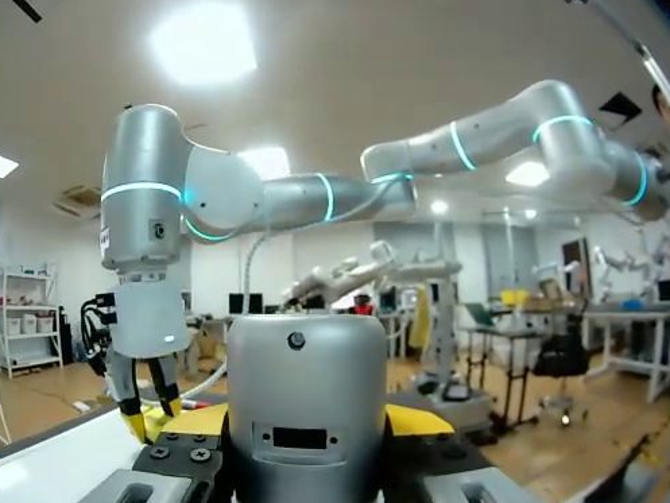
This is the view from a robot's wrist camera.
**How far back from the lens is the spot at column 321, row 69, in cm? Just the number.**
186

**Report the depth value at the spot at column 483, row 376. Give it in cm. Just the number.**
210

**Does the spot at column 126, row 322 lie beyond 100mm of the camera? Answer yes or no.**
Yes

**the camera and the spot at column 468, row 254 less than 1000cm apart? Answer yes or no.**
Yes

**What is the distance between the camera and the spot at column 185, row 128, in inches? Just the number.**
90

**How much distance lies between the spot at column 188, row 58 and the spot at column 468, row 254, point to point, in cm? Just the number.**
537

